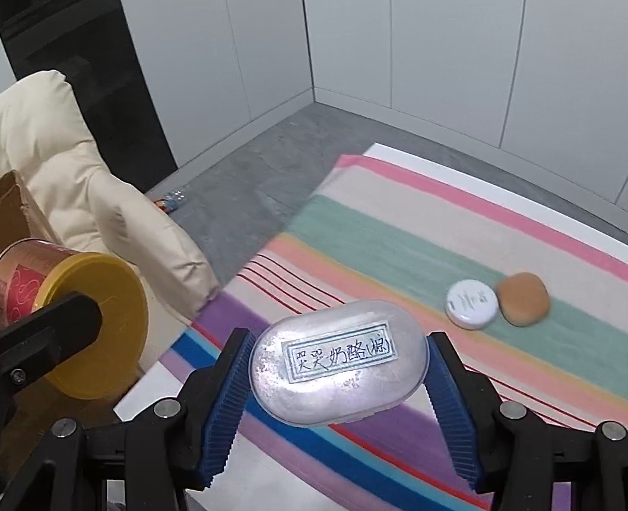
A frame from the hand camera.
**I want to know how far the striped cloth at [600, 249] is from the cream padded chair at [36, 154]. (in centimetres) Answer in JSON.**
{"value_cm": 91.5}

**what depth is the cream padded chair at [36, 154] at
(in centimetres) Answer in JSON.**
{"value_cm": 49.8}

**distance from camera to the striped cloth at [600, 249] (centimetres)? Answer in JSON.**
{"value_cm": 38.9}

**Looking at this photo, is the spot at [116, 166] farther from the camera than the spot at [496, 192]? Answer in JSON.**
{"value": true}

